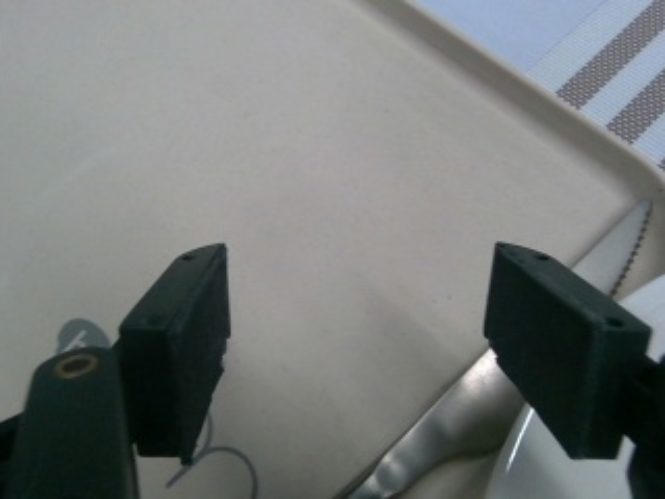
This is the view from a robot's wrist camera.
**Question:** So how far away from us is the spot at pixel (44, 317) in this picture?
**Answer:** 15.9 centimetres

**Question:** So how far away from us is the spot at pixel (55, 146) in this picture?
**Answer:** 18.6 centimetres

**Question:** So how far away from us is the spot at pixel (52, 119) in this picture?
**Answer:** 19.1 centimetres

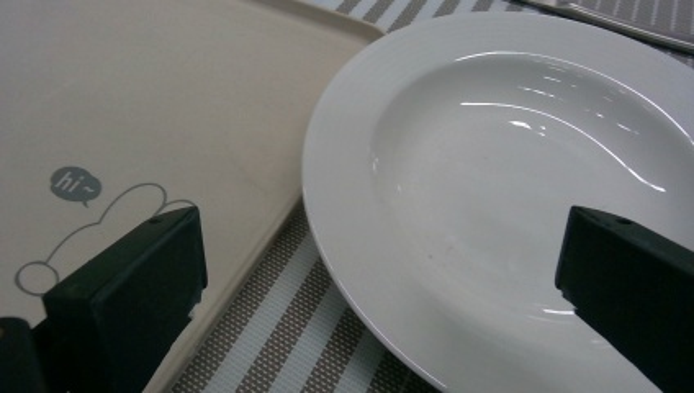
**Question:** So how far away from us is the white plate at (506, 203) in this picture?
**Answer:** 17.4 centimetres

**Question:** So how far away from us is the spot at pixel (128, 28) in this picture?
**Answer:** 25.4 centimetres

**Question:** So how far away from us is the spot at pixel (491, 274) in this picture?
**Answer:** 15.5 centimetres

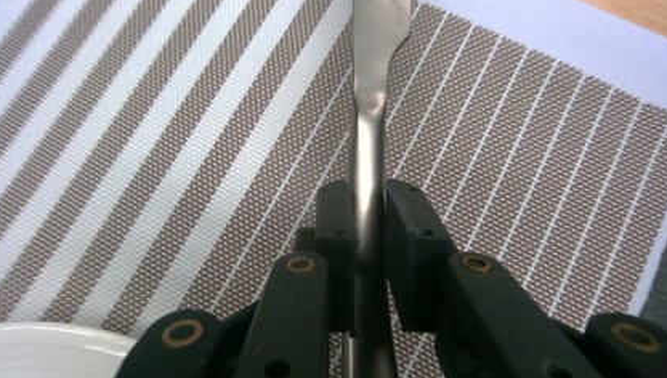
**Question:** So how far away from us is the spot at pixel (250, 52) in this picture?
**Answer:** 15.4 centimetres

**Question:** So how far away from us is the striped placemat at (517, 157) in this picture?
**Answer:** 14.2 centimetres

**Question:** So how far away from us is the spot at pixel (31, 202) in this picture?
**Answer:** 14.4 centimetres

